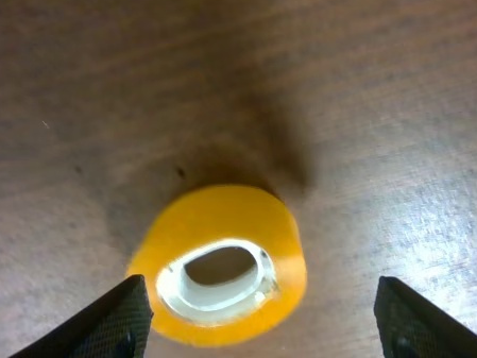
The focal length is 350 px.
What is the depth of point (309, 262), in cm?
13.0
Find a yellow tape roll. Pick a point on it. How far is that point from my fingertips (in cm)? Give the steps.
Where the fingertips would meet: pixel (263, 292), depth ≈ 9.5 cm
Yellow tape roll: pixel (223, 216), depth ≈ 10.5 cm
Forward = object depth - fingertip depth = 10.5 - 9.5 = 1.0 cm
Right of the fingertips ≈ -1.2 cm
Down from the fingertips ≈ -1.9 cm
Total distance = √(forward² + right² + down²) = √(1.0² + (-1.2)² + (-1.9)²) = 2.5 cm
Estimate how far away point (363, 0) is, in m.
0.099
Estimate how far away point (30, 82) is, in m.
0.105
